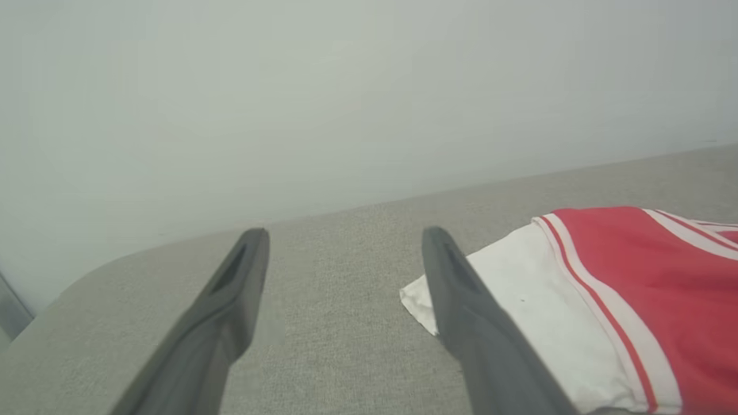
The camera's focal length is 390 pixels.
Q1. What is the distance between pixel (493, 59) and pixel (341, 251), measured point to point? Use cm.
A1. 36.0

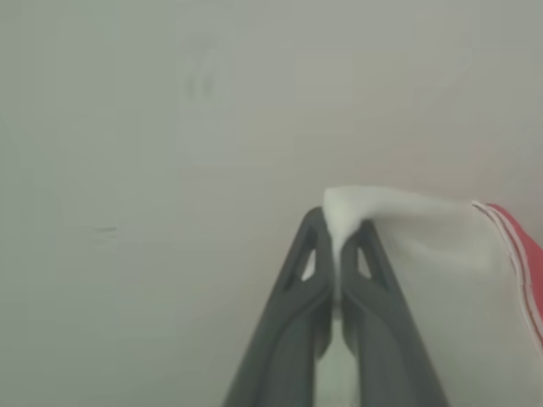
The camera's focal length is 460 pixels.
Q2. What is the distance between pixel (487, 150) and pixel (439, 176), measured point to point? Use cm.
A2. 5.4

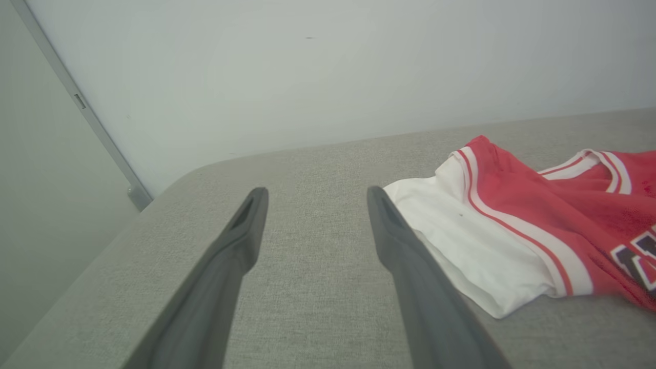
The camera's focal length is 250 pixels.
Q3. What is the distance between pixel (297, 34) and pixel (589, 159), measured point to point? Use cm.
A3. 49.1

